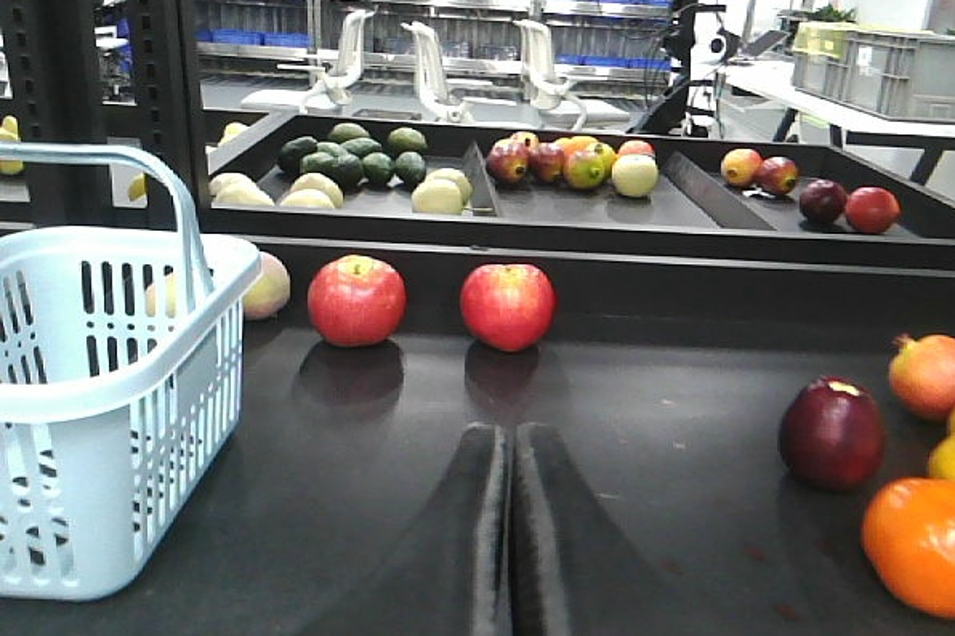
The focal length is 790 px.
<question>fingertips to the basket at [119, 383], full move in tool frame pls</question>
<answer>It's 196 mm to the left, 122 mm down and 266 mm forward in the gripper's frame.</answer>
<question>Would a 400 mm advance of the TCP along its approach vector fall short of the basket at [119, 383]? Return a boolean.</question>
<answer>false</answer>
